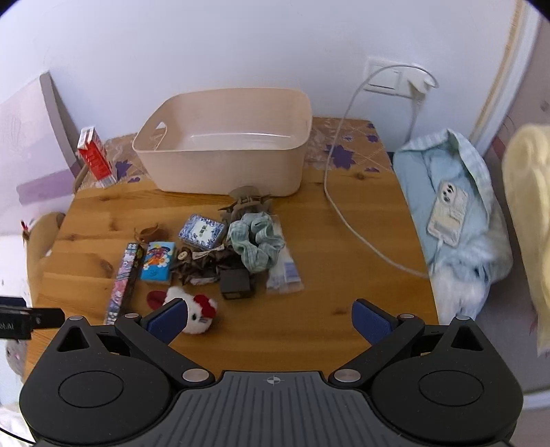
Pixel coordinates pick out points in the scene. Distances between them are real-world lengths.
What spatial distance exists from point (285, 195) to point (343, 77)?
1.065 feet

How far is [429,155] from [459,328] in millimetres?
621

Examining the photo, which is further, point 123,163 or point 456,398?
point 123,163

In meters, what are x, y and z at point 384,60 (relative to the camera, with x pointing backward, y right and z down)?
(-0.428, 0.237, -0.398)

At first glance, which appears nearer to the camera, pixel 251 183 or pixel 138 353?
pixel 138 353

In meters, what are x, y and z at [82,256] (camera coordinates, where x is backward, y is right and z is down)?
(-0.392, -0.382, 0.034)

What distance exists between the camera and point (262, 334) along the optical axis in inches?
12.64

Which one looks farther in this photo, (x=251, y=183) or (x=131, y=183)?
(x=131, y=183)

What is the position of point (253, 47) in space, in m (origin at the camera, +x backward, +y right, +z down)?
(-0.426, -0.052, -0.404)

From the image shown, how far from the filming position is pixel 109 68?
16.52 inches

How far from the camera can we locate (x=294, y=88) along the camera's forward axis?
51.4cm

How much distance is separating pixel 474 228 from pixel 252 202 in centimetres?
44.8

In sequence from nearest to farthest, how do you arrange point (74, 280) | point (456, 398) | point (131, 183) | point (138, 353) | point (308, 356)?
point (456, 398) < point (138, 353) < point (308, 356) < point (74, 280) < point (131, 183)

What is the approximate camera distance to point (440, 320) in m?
0.408

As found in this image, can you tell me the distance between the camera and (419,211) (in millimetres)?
471

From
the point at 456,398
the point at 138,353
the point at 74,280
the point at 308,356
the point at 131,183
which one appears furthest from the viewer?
the point at 131,183

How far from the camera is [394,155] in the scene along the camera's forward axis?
0.557 m

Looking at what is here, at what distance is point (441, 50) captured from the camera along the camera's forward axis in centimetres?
36.6

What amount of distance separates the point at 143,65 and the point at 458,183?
788mm

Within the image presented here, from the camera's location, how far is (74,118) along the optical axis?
0.505 metres

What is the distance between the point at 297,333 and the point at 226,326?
0.096 m

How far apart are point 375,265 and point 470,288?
240 mm

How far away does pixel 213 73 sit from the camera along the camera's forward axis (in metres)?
0.476
